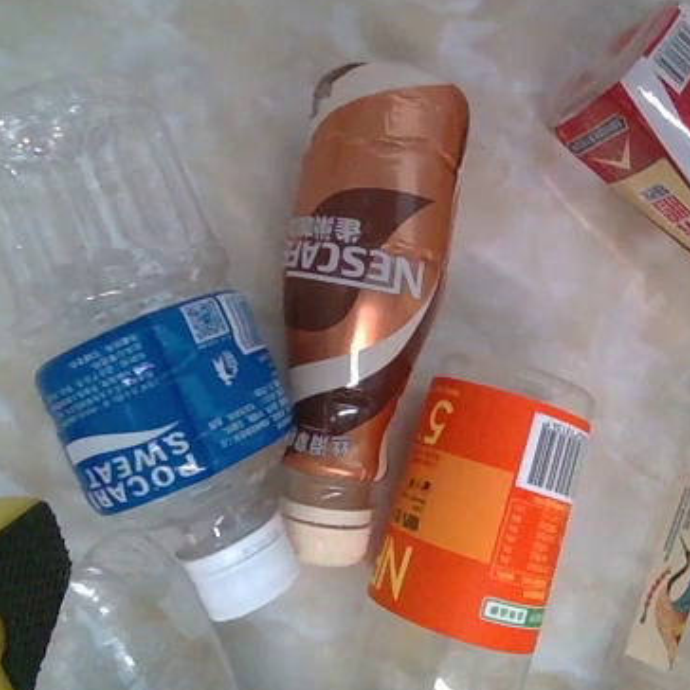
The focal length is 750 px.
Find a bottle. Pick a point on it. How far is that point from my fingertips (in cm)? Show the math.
Where the fingertips would meet: at (429, 541), depth ≈ 9.4 cm
Bottle: at (163, 397), depth ≈ 19.9 cm
Forward = object depth − fingertip depth = 19.9 − 9.4 = 10.5 cm
Right of the fingertips ≈ -7.0 cm
Down from the fingertips ≈ 0.0 cm
Total distance = √(forward² + right² + down²) = √(10.5² + (-7.0)² + 0.0²) = 12.6 cm
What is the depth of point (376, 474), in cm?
24.4
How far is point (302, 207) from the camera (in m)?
0.249
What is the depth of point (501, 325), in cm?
31.2
